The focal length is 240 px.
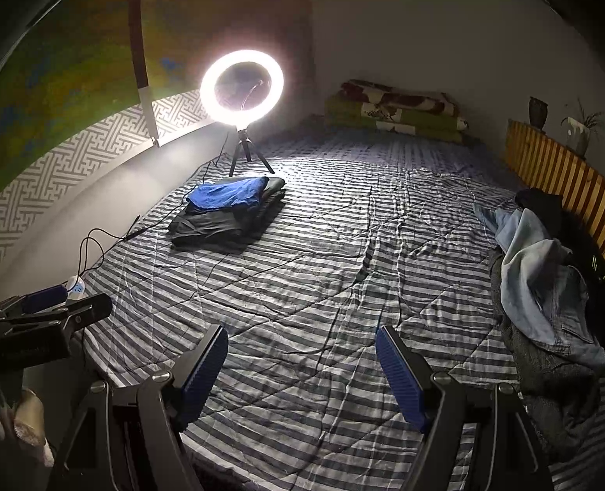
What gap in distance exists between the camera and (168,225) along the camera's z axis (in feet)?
1.84

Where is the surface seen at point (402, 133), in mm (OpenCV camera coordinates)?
(577, -663, 1212)

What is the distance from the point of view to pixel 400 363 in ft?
0.28

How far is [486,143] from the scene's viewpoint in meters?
1.22

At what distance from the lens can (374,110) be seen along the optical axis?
1.21m

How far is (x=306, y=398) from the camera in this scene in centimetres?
24.7

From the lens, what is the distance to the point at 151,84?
1.641 ft

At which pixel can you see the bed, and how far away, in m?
[339, 267], 0.416 m

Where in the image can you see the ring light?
(242, 88)

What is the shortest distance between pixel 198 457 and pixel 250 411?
0.313 feet

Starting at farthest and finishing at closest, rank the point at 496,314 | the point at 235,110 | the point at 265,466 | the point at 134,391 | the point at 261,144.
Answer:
the point at 261,144, the point at 235,110, the point at 496,314, the point at 265,466, the point at 134,391

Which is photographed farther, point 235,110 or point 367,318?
point 235,110

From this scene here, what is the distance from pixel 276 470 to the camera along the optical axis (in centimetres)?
17.4

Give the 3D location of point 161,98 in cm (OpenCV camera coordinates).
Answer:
(-43.8, -47.7, 55.7)

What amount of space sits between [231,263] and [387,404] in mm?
364

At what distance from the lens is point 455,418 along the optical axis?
4.8cm

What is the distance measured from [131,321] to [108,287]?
0.17m

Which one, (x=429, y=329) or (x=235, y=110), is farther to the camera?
(x=235, y=110)

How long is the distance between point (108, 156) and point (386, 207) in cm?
75.7
